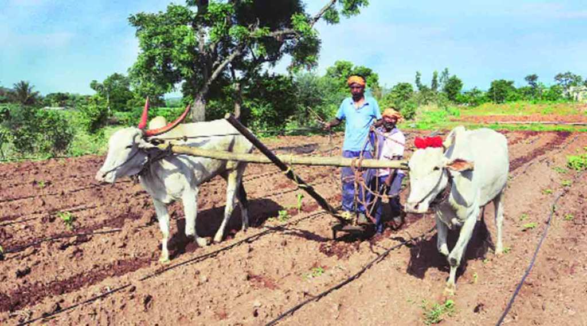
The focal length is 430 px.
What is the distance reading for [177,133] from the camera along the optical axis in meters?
6.18

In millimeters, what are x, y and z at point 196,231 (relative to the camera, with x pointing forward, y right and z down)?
(7148, -1601, 1140)

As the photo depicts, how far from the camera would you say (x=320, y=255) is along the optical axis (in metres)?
6.17

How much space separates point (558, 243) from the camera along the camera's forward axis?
6344mm

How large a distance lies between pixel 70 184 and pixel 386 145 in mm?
7758

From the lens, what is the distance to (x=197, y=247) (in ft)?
21.2

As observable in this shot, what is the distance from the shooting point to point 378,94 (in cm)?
4581

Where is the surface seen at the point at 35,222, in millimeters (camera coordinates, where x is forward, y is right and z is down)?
(7324, -4375, 1012)

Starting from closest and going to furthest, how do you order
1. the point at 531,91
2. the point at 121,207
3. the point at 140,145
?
the point at 140,145, the point at 121,207, the point at 531,91

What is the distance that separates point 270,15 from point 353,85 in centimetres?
1679

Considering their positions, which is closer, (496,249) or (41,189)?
(496,249)

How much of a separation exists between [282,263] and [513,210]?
4.76 m

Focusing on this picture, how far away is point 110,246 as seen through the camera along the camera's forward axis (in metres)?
6.39

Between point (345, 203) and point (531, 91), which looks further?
point (531, 91)

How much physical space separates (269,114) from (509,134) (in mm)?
12299

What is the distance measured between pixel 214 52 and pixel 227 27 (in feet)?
5.56

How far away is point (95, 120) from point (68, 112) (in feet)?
20.5

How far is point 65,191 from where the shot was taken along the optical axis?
931 cm

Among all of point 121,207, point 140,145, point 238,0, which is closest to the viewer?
point 140,145

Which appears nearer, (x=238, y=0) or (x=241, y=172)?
(x=241, y=172)

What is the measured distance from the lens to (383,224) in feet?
23.7

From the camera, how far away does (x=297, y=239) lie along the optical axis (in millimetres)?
6594

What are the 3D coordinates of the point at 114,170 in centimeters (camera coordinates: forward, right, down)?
(532, -220, 9)
